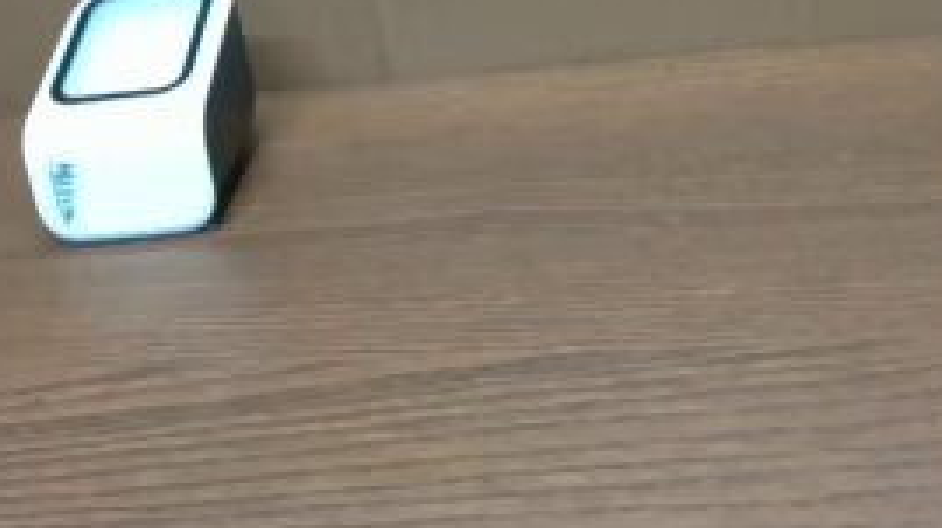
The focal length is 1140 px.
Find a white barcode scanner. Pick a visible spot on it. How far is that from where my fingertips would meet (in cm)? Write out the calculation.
Where the fingertips would meet: pixel (470, 517), depth: about 9.5 cm
White barcode scanner: pixel (145, 106), depth: about 52.3 cm
Forward = object depth - fingertip depth = 52.3 - 9.5 = 42.8 cm
Right of the fingertips: about -15.1 cm
Down from the fingertips: about -3.2 cm
Straight-line distance = sqrt(forward^2 + right^2 + down^2) = sqrt(42.8^2 + (-15.1)^2 + (-3.2)^2) = 45.5 cm
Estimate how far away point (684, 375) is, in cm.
38.9
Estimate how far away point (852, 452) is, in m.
0.343
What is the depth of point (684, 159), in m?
0.524
